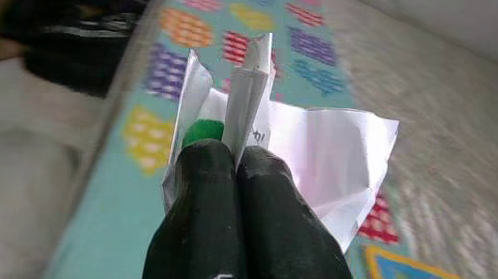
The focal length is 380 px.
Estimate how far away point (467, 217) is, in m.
0.727
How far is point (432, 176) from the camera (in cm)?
78.4
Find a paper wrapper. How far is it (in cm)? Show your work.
Pixel: (335, 149)
Edge pixels: (178, 113), (386, 161)
Apparent size = √((386 − 178)² + (161 − 113)²) = 213 px
True size ≈ 7.1 cm
Depth = focal length × true size / apparent size = 380 × 7.1 / 213 = 12.7 cm
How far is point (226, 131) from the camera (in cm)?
12.4
